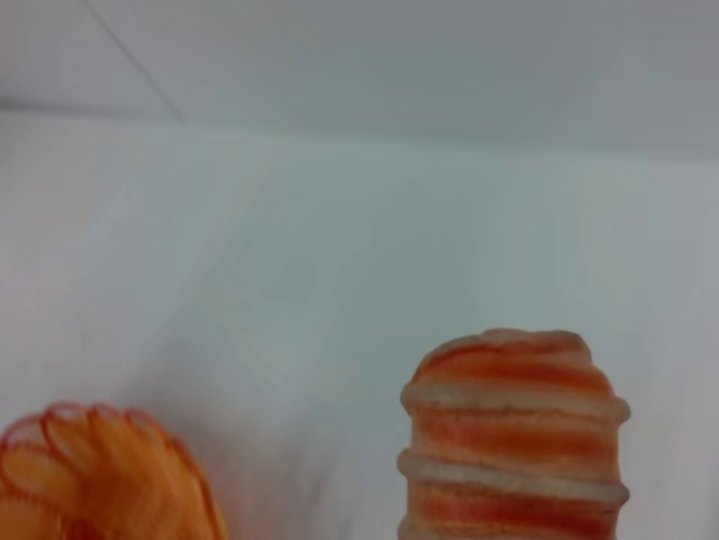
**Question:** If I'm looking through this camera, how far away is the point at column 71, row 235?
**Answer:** ~20.8 in.

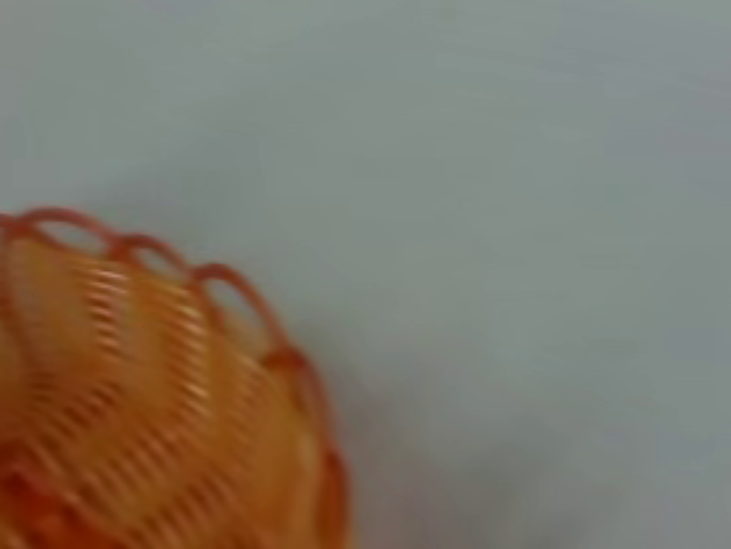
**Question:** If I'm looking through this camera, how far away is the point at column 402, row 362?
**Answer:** ~16.0 in.

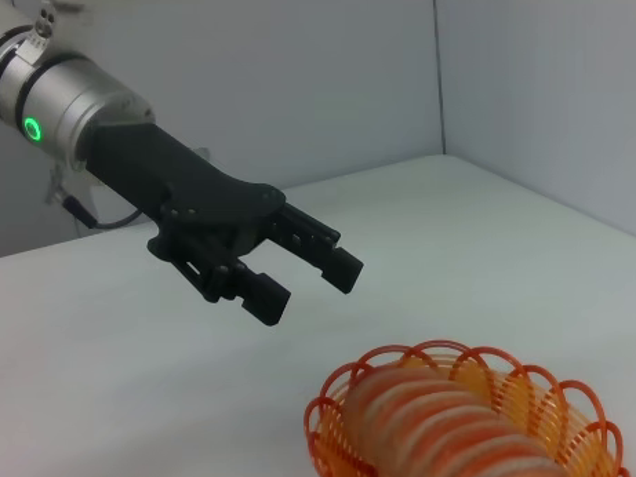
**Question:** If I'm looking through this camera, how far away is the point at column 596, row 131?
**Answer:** ~27.1 in.

